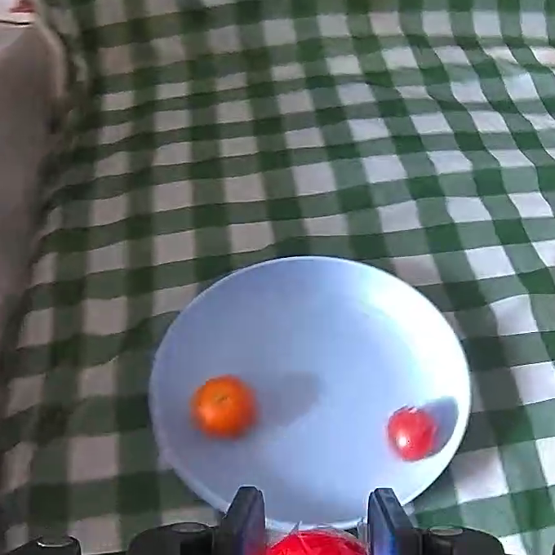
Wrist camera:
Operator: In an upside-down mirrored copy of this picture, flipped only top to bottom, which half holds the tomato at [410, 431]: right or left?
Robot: Right
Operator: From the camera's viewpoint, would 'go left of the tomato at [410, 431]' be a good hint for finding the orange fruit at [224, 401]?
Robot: Yes
